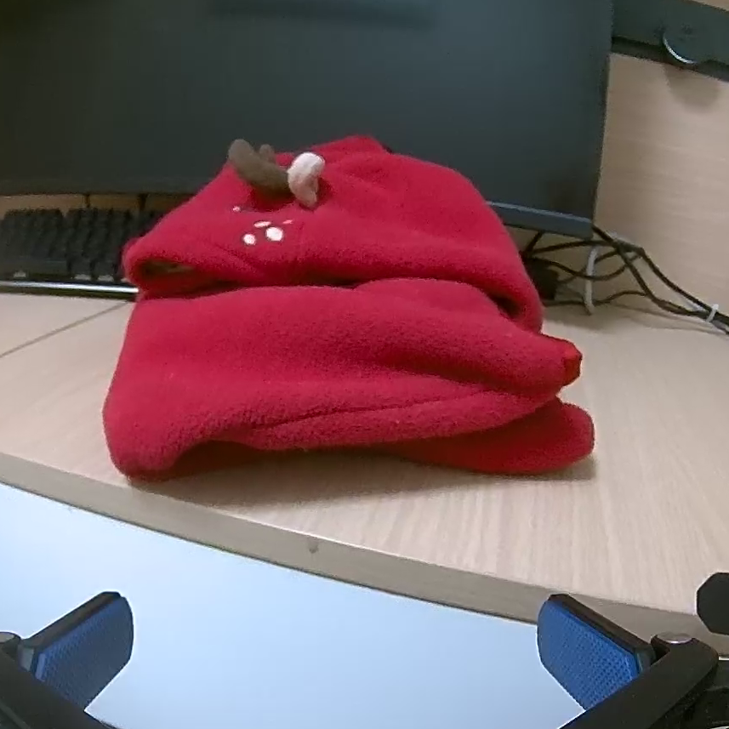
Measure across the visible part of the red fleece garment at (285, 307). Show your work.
Physical span: about 21.0 cm
Edges: (134, 309), (540, 304)
Apparent span = sqrt((540 - 134)^2 + (309 - 304)^2) = 406 px
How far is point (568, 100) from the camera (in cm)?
43.1
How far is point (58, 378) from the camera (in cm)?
34.4
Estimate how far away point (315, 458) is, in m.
0.28
